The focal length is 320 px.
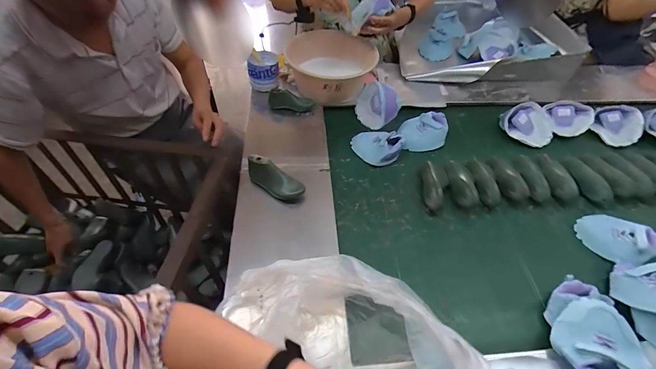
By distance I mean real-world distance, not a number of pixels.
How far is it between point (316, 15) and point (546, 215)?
94.2 cm

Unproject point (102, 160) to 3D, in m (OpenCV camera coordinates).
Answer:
(-0.699, -0.075, 0.992)

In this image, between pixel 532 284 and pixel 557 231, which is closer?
pixel 532 284

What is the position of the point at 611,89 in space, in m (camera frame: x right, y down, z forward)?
(1.106, -0.370, 1.251)

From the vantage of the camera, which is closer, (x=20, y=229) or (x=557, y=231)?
(x=557, y=231)

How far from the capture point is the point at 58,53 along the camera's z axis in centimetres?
70.8

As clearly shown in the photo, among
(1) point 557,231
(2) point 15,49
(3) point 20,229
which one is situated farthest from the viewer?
(3) point 20,229

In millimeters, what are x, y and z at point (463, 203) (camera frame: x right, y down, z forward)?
(352, 51, 835)

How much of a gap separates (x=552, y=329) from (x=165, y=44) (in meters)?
1.141

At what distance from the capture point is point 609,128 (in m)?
1.056

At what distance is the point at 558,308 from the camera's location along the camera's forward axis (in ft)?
2.146

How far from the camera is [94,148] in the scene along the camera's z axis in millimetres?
955

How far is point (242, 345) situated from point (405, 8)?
1033 mm

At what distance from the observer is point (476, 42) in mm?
1240

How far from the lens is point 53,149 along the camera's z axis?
101.1 centimetres

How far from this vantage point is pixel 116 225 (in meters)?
1.081

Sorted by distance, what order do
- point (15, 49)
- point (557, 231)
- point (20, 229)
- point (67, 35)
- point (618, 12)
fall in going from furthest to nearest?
point (618, 12), point (20, 229), point (557, 231), point (67, 35), point (15, 49)

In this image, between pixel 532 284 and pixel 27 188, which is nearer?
pixel 532 284

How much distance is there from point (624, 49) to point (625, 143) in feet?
1.655

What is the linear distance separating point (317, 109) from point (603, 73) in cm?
117.2

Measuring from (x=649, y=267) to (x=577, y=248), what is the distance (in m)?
0.130

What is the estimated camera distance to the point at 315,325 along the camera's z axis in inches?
24.85

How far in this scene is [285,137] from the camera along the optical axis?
103.6cm
